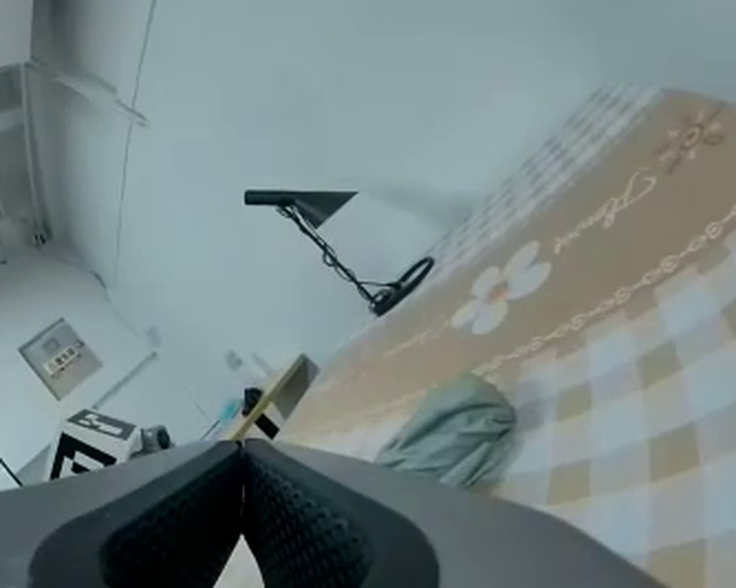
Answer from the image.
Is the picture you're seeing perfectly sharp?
No, it looks somewhat soft and blurry, especially in the background.
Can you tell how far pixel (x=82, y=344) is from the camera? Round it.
Its depth is about 2.0 m.
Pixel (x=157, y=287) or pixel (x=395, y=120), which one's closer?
Pixel (x=395, y=120).
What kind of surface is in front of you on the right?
A checked, flower-patterned tablecloth
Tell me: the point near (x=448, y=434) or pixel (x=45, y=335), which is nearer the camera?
The point near (x=448, y=434), it seems.
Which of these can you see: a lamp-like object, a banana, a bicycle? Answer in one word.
Lamp
